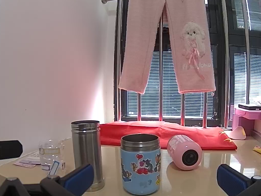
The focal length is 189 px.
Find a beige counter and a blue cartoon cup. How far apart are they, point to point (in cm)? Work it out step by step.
Beige counter: at (193, 191), depth ~ 37.8 cm
Blue cartoon cup: at (141, 163), depth ~ 34.3 cm
Offset across the image ~ 13.0 cm
Depth offset = 37.8 - 34.3 = 3.5 cm
Distance = sqrt(offset across the image**2 + depth offset**2) = sqrt(13.0**2 + 3.5**2) = 13.5 cm
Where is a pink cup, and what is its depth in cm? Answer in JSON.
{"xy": [185, 152], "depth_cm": 47.6}
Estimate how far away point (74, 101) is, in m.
0.892
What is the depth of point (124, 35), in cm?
112.5
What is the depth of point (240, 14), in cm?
99.8
